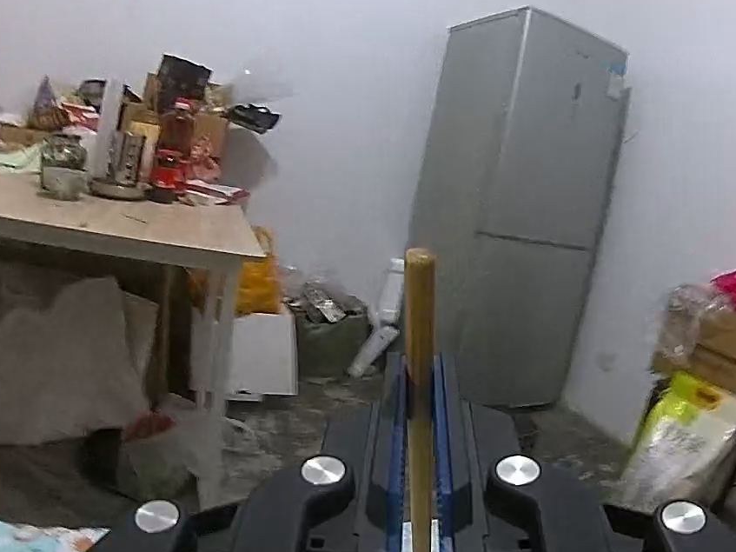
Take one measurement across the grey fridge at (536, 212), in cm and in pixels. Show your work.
Actual size ≈ 83.7 cm
Edges: (418, 187), (601, 226)
Size in the image = sqrt((601 - 418)^2 + (226 - 187)^2) = 187 px
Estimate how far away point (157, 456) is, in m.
1.138
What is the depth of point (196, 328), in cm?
172.2
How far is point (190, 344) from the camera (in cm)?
171.0
